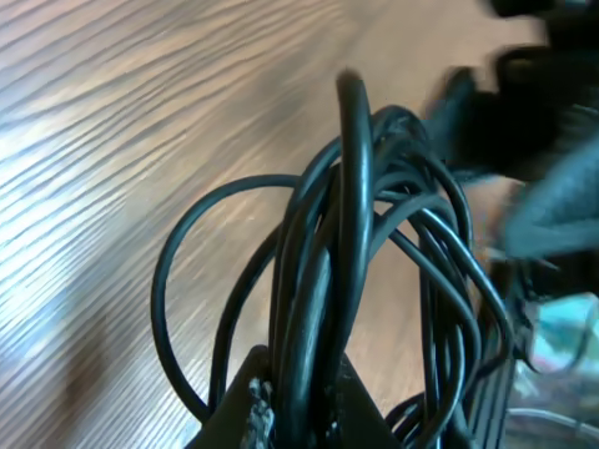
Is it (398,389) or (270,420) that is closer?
(270,420)

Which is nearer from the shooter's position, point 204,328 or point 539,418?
point 204,328

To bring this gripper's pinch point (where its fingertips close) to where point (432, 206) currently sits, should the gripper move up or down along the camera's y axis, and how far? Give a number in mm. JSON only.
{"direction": "up", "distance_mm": 39}

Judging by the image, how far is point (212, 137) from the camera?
25.1 cm

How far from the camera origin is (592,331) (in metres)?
1.17

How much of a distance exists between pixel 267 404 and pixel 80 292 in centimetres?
15.1

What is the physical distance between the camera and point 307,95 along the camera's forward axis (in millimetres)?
316

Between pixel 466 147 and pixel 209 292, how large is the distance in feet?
0.53

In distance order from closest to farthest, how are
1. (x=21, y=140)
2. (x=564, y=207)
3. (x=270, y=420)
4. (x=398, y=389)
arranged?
(x=270, y=420) → (x=564, y=207) → (x=21, y=140) → (x=398, y=389)

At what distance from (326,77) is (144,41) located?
15.2cm

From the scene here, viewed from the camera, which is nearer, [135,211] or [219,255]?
[135,211]

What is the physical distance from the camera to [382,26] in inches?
16.21

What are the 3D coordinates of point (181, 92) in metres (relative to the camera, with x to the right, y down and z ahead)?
(-0.071, -0.079, 0.244)

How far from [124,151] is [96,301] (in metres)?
0.08

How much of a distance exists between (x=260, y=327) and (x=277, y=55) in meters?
0.20

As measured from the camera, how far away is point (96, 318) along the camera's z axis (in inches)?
7.43

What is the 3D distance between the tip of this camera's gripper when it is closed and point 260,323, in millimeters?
154

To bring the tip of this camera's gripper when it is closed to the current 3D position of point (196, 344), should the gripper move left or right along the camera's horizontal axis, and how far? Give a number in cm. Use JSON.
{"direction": "left", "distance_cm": 5.6}

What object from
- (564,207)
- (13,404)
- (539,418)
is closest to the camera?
(564,207)

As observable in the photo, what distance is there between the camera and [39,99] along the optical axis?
0.631 feet

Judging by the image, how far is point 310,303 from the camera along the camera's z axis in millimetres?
76

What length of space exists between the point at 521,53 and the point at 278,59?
167 millimetres

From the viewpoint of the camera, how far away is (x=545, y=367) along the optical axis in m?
1.34

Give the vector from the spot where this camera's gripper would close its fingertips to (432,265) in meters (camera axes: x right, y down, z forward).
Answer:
(0.042, -0.021, 0.034)

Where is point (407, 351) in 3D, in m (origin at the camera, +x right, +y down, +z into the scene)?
(0.088, 0.103, 0.329)

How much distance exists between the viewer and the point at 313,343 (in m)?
0.08

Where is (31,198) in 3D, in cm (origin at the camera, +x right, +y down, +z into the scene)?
(-12.0, -1.1, 18.2)
